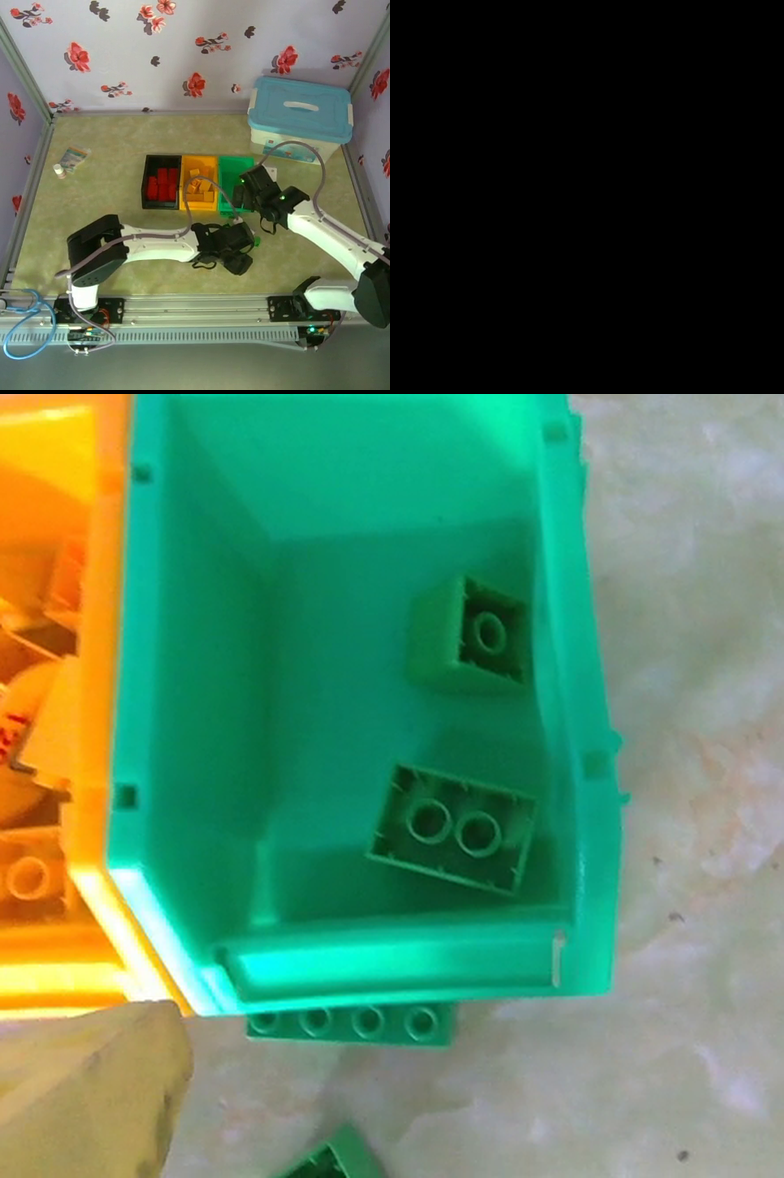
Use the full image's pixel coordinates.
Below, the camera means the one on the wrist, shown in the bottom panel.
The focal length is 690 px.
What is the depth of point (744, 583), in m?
0.248
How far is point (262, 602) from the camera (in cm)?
24.8
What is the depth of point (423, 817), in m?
0.217
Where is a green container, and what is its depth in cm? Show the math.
Position in the image: (404, 958)
Endpoints: (116, 688), (604, 688)
Span in the image = 604 - 116 = 488 px
Actual span: about 12.1 cm
Depth = focal length * actual span / span in the image = 690 * 12.1 / 488 = 17.1 cm
